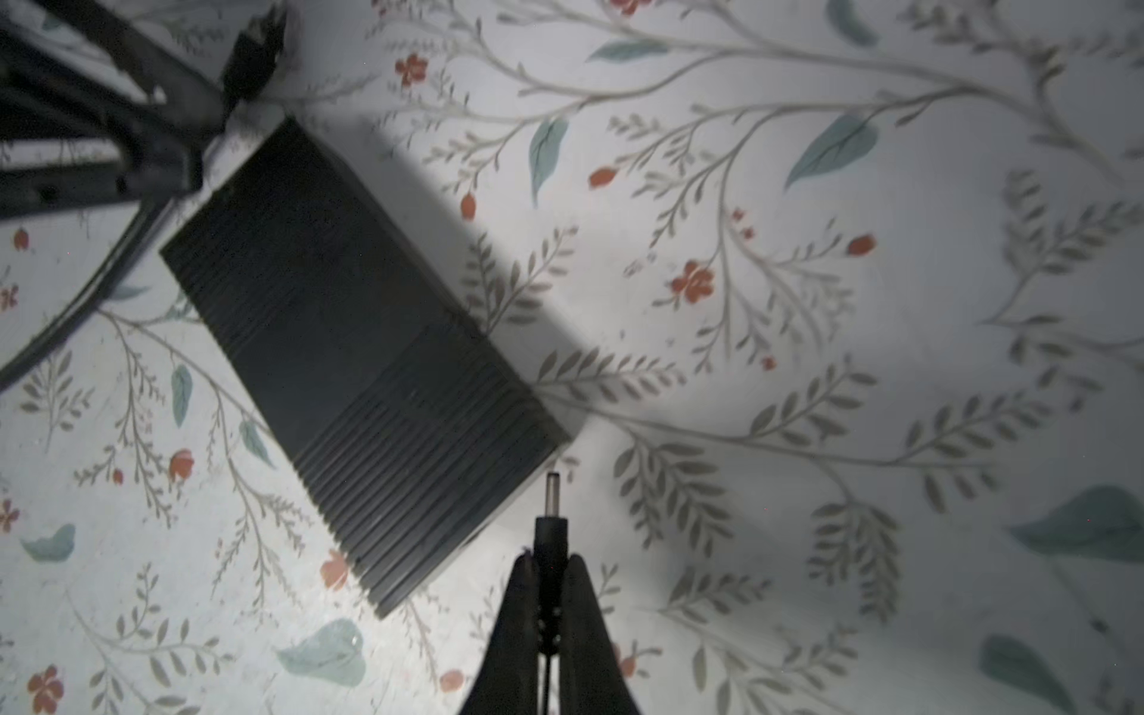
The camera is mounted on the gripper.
Which half of the photo would you search to find the switch, left or right?
1: left
2: right

1

Imagine arms parked at each side of the frame. Which arm, right or left, would need to stretch more to reach the switch?
1: left
2: right

2

If the picture were flipped upside down, would the switch be below the plug?
1: yes
2: no

1

Scanning this photo from bottom to top, which do you reach first, the plug or the switch?
1: the plug
2: the switch

1

